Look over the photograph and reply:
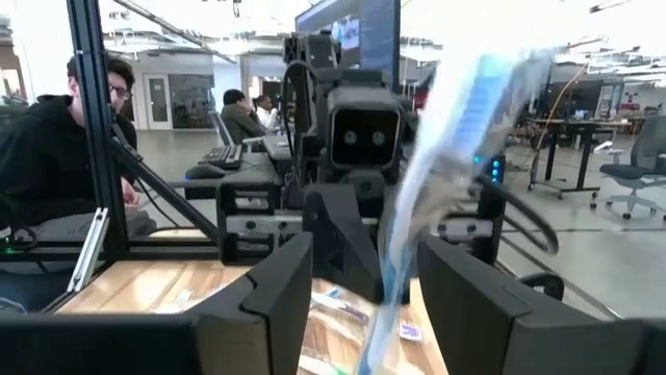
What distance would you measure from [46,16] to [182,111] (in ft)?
6.286

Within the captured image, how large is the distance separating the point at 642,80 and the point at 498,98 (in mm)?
6389

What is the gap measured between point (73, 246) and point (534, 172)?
18.250 feet

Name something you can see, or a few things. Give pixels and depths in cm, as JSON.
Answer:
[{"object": "wrapped toothbrush", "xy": [447, 147], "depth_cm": 9.3}]

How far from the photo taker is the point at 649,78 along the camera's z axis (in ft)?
15.130

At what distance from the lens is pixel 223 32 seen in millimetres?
4982

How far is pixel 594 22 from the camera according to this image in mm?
4708

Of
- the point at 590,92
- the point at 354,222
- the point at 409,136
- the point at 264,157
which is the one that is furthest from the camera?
the point at 590,92

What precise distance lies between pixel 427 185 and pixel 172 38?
19.216 feet

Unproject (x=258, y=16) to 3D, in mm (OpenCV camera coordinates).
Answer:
(-1093, -2547, 4946)

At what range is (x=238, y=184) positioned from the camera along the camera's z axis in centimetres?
21.2

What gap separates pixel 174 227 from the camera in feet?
2.630

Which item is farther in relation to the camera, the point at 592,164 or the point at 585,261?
the point at 592,164

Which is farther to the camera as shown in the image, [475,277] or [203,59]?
[203,59]

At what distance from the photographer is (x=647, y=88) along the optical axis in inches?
182.59

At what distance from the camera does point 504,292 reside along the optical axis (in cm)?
6.6

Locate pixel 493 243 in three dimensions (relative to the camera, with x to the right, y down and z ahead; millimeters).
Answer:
(108, 36, 225)

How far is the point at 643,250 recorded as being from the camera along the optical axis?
9.519ft
